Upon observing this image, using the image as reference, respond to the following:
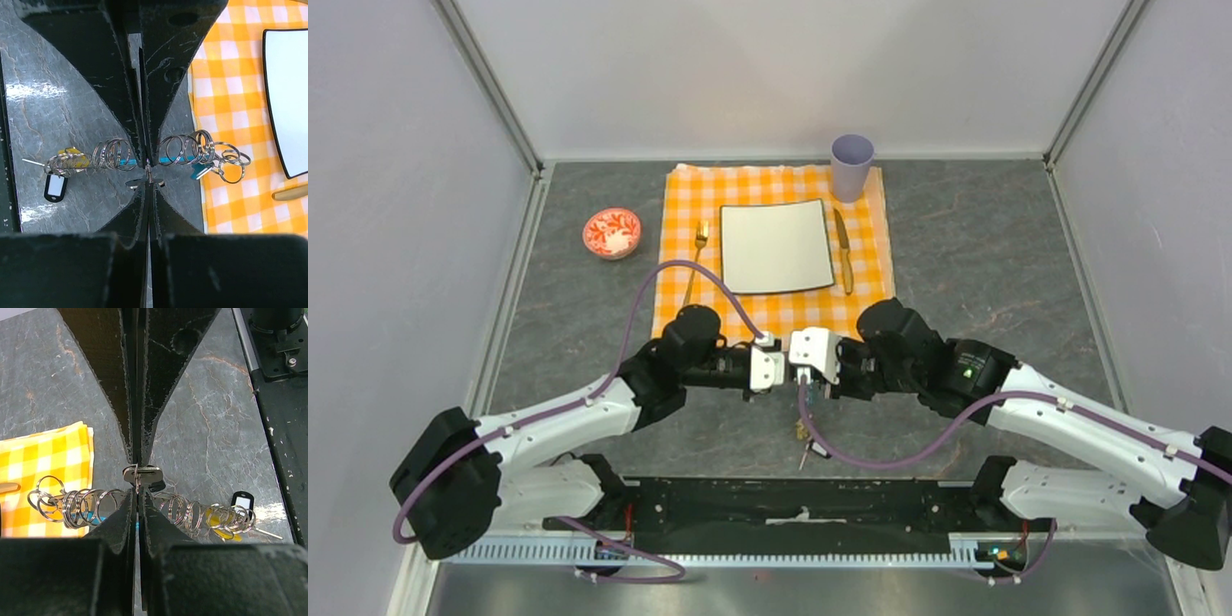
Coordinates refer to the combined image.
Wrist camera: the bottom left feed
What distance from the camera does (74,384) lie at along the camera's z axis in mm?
428

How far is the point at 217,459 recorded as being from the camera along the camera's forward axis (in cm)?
31.1

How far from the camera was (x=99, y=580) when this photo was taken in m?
0.034

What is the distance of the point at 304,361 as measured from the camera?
32.5cm

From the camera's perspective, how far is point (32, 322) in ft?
1.797

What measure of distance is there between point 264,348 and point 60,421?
0.321 meters

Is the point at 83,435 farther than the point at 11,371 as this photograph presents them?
No

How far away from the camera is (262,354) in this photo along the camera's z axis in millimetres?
347

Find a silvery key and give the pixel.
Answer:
(145, 477)

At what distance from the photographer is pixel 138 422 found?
0.359 ft

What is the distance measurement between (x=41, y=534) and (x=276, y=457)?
1.001 feet

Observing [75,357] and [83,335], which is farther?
[75,357]

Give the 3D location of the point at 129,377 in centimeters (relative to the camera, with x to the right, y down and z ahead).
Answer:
(-0.9, -3.0, 8.8)

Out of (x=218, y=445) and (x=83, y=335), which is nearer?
(x=83, y=335)

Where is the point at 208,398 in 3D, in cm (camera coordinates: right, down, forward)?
(7.5, -8.8, 35.1)

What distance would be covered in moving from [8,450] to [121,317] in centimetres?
39.8

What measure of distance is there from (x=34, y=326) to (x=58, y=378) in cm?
19.6

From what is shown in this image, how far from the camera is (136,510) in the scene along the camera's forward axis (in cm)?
11.0
